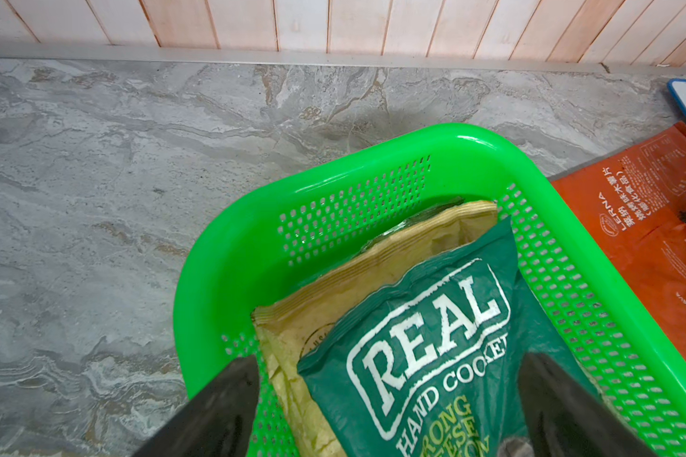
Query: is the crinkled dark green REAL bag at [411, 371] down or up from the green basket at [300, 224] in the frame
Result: Down.
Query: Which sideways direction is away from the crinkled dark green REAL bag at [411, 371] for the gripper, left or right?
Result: Left.
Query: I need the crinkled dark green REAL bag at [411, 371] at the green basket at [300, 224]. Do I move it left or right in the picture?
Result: Left.
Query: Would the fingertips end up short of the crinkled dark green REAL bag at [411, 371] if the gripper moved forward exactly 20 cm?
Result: No.
